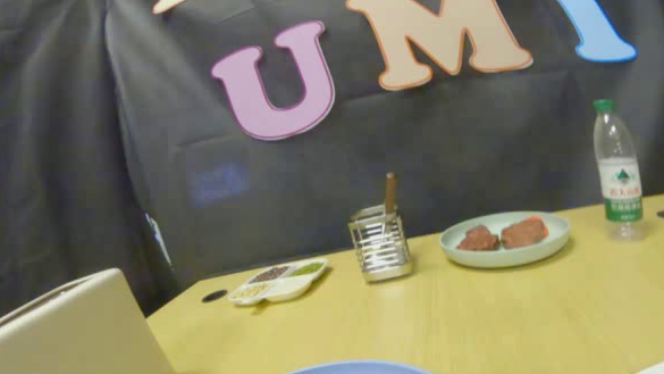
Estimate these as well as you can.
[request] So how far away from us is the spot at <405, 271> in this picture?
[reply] around 53.2 centimetres
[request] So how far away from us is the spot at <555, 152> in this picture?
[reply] around 74.3 centimetres
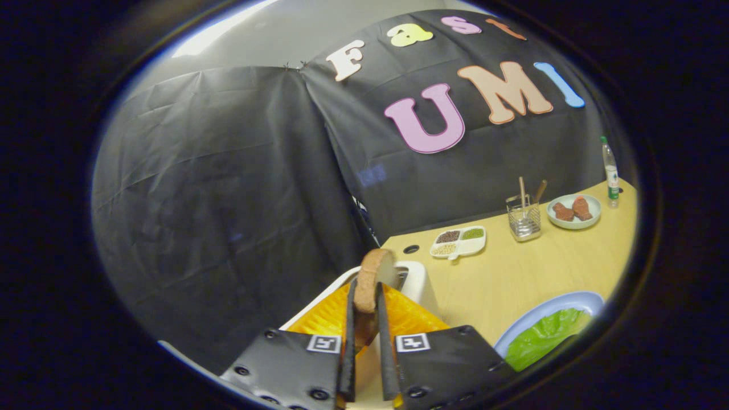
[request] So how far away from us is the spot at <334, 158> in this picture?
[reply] around 87.5 centimetres
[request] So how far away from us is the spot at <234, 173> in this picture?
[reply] around 50.6 centimetres
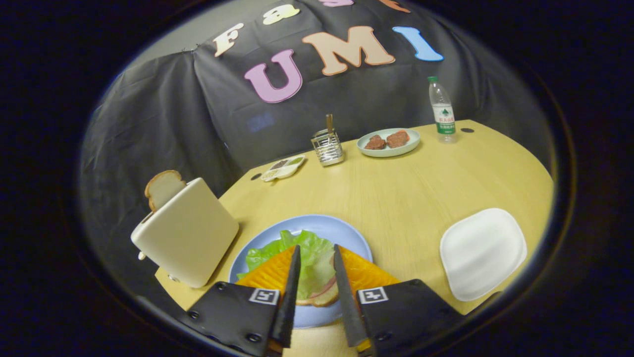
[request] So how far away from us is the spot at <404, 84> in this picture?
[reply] around 53.1 centimetres
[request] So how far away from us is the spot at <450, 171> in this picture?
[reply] around 26.4 centimetres
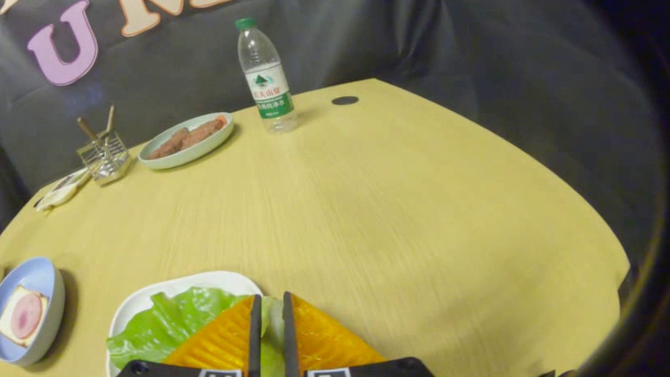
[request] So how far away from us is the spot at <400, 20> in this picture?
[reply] around 62.6 centimetres
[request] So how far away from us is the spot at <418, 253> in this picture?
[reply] around 20.5 centimetres
